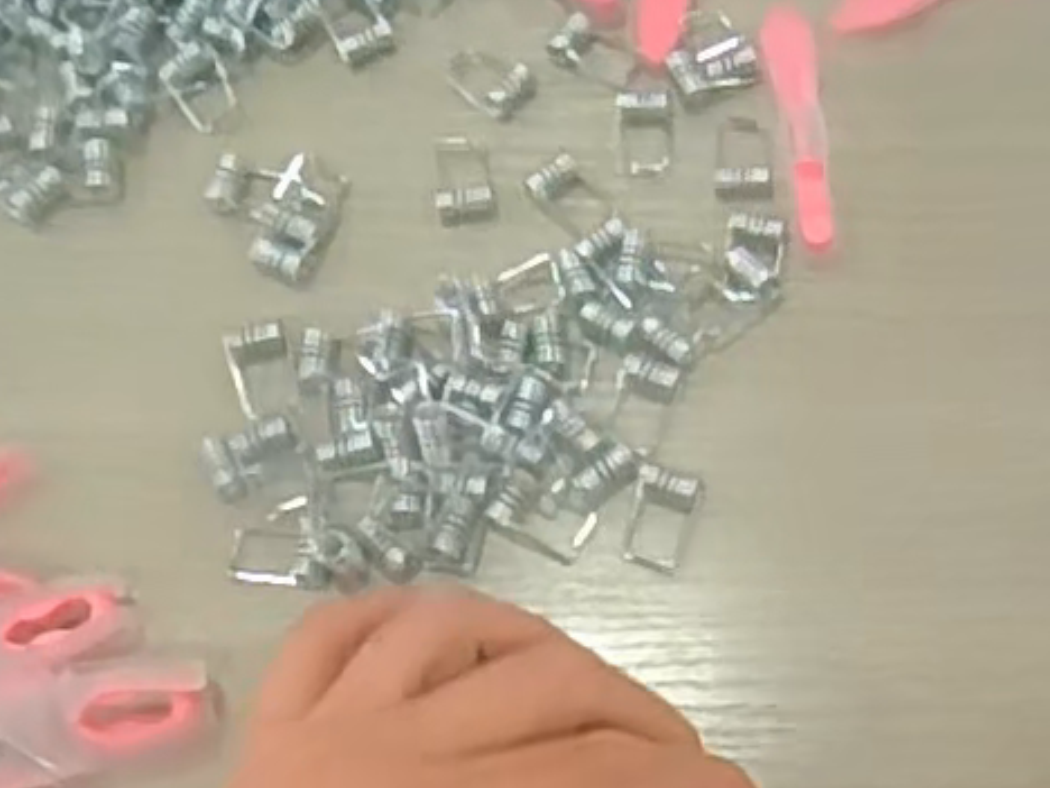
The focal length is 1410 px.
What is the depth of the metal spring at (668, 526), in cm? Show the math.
Endpoints: (675, 469), (644, 570)
Real size ~ 2.4 cm
Size in pixels = sqrt((675 - 644)**2 + (570 - 469)**2) = 106 px
Distance from the camera = focal length * real size / size in pixels = 1410 * 2.4 / 106 = 31.9 cm
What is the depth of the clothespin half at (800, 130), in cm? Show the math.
Endpoints: (782, 6), (818, 253)
Real size ~ 6.3 cm
Size in pixels = sqrt((818 - 782)**2 + (253 - 6)**2) = 250 px
Distance from the camera = focal length * real size / size in pixels = 1410 * 6.3 / 250 = 35.5 cm
